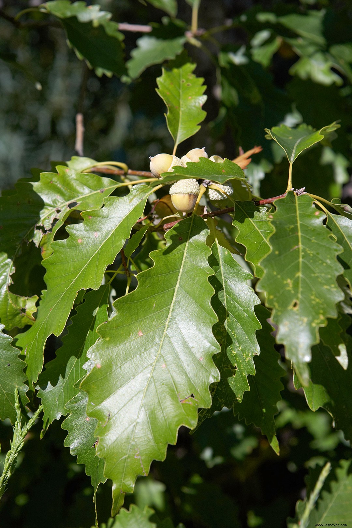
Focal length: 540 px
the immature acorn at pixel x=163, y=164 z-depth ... 30.1 cm
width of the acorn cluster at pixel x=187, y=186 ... 4.7 cm
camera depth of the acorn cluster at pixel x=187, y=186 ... 28.7 cm
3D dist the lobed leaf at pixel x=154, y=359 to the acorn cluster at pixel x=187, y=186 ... 9.5 cm
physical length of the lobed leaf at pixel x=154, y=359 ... 14.4 cm
